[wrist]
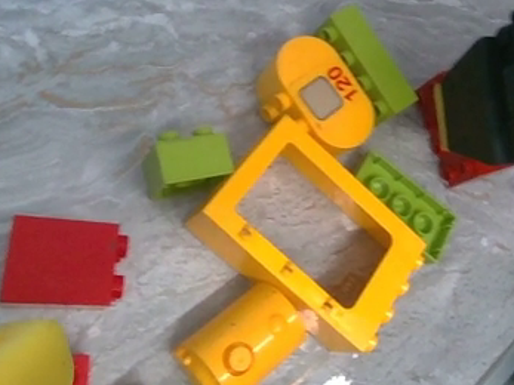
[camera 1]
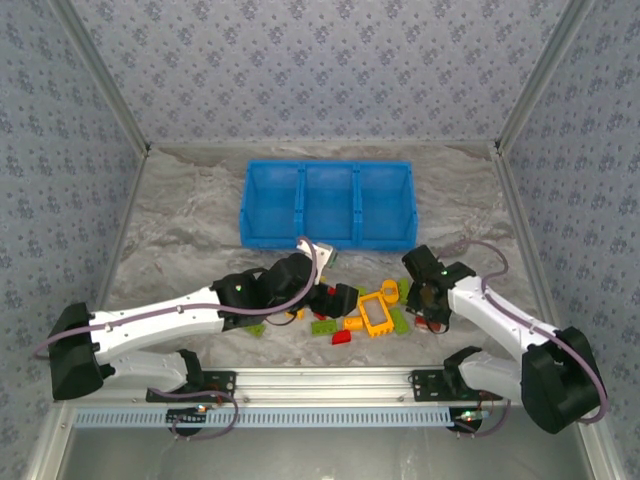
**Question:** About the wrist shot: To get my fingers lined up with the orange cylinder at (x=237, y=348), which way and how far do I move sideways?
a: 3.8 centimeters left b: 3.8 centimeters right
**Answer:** a

